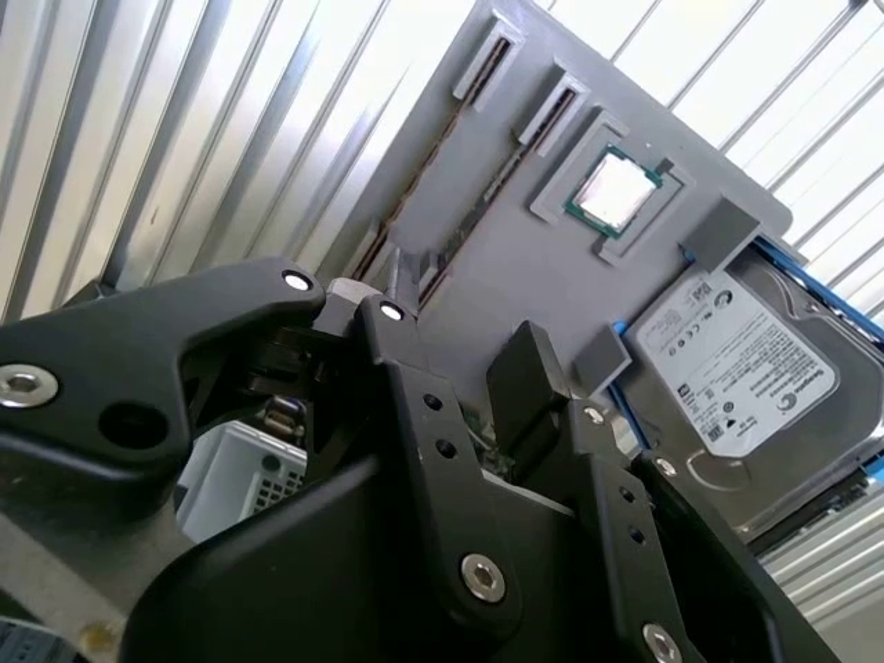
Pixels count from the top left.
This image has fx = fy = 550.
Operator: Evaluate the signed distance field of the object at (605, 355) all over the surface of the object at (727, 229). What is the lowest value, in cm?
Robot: 5.7
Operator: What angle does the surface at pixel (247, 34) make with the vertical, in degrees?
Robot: 90
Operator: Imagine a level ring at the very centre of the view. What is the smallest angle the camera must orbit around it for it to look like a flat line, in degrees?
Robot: 59
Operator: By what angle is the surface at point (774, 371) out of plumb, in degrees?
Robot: 7
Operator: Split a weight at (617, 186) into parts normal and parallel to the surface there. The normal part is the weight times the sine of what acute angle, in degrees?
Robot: 87
